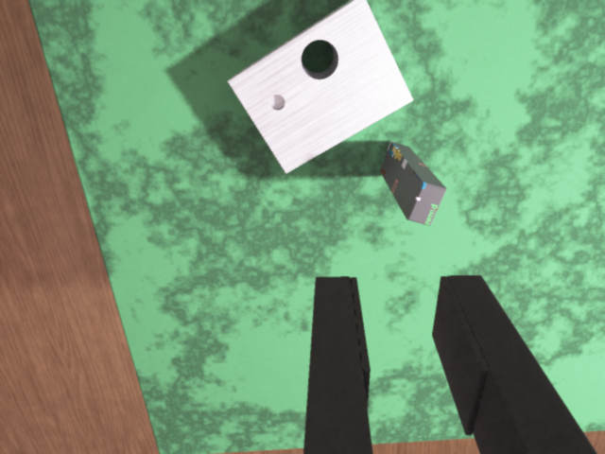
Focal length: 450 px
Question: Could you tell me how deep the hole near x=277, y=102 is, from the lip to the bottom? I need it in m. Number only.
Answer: 0.006

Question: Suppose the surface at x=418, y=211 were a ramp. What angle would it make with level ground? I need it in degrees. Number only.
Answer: 1

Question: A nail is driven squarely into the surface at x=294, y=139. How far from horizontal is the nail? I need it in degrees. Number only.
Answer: 90

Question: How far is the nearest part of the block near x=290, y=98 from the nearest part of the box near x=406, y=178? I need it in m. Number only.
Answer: 0.027

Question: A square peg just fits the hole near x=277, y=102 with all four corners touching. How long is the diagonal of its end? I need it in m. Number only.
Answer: 0.009

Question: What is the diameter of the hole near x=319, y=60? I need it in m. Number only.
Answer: 0.021

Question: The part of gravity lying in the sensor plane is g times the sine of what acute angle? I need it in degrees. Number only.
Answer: 25

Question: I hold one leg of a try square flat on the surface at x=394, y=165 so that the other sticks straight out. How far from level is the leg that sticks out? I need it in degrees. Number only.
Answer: 0

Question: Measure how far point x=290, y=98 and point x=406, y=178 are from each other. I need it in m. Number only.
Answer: 0.082

